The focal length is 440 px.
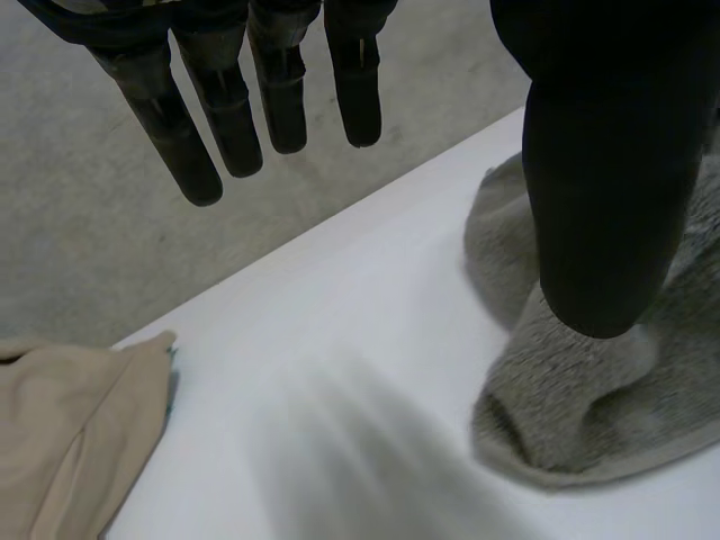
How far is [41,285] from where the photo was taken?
594 mm

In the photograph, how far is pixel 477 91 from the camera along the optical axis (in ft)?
2.693

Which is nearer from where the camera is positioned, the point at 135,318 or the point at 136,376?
the point at 136,376

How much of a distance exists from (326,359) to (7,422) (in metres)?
0.223

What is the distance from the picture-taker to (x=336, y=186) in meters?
0.744

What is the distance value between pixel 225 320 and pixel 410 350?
0.286 metres

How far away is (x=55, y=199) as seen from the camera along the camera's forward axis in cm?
58.0

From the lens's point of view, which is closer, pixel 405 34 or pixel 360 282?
pixel 360 282

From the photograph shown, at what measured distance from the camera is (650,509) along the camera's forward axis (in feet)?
0.571

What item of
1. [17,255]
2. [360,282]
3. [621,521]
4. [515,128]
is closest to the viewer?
[621,521]

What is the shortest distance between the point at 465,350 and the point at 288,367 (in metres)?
0.153

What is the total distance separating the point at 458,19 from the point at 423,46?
0.087 meters

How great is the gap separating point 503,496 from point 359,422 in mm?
103

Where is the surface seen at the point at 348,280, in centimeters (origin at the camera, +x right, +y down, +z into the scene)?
(-1.4, 0.7, 47.0)

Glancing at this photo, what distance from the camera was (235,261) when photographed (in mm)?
699

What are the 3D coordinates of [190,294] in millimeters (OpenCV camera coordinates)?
(-263, 31, 680)

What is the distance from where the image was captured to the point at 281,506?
0.245 meters

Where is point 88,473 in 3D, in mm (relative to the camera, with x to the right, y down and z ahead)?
(-176, 128, 282)

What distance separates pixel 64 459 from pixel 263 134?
519mm

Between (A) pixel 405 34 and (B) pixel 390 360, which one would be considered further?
(A) pixel 405 34

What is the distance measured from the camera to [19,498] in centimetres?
26.1

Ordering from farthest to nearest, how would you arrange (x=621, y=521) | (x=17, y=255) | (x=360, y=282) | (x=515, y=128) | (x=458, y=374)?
(x=515, y=128), (x=17, y=255), (x=360, y=282), (x=458, y=374), (x=621, y=521)

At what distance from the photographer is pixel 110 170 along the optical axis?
599 millimetres
